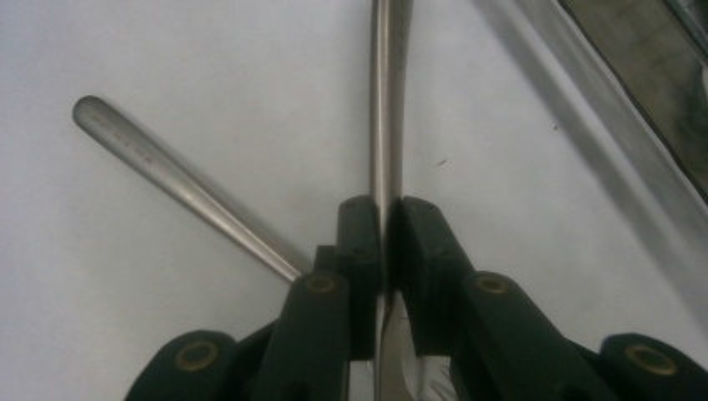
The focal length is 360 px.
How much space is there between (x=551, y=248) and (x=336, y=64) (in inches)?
3.78

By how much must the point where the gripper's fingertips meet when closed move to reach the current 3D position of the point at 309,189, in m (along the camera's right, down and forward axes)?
(-0.024, -0.010, 0.013)

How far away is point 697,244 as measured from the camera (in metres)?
0.117

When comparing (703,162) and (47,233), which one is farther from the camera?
(47,233)

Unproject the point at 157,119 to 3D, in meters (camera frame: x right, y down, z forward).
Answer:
(-0.071, -0.029, 0.131)

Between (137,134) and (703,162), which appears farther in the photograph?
(137,134)

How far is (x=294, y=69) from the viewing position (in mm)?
128

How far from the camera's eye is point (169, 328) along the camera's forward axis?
0.417ft

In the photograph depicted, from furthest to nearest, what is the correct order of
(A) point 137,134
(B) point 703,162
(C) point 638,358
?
(A) point 137,134
(B) point 703,162
(C) point 638,358

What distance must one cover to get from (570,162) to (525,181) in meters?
0.016

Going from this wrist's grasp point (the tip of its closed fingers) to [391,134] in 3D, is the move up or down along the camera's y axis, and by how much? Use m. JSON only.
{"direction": "up", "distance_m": 0.025}

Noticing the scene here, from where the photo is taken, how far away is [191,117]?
0.130 meters

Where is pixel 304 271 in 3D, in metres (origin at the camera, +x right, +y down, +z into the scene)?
(-0.017, 0.024, 0.124)

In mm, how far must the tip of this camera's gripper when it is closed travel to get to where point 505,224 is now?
43

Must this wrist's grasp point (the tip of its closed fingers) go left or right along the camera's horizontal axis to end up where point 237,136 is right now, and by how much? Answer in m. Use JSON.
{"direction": "left", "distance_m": 0.050}

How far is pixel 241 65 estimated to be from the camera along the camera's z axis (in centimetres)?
12.9

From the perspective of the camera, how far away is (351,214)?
0.085 meters

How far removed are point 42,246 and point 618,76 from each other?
0.682ft

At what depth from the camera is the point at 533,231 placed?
0.394 ft

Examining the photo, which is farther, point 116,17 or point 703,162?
point 116,17

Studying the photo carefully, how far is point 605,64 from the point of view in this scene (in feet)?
0.388

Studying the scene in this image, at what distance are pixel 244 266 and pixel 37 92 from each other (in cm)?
10.2

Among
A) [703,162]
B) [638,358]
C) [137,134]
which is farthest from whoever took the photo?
[137,134]

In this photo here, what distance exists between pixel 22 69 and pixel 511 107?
0.587 feet

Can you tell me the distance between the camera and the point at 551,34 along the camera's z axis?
0.122 metres

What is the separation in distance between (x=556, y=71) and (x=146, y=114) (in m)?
0.145

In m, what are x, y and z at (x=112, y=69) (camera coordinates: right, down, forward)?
(-0.089, -0.048, 0.133)
